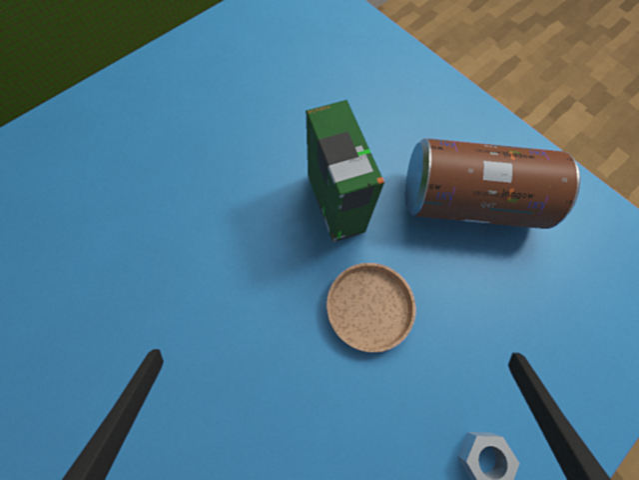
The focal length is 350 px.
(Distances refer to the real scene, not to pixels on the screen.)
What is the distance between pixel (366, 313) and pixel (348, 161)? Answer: 12.8 centimetres
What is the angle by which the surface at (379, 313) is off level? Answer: 0°
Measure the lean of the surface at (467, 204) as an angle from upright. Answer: 27°
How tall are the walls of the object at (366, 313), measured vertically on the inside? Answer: 0.9 centimetres
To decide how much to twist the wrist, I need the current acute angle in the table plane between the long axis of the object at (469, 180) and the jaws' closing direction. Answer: 5°
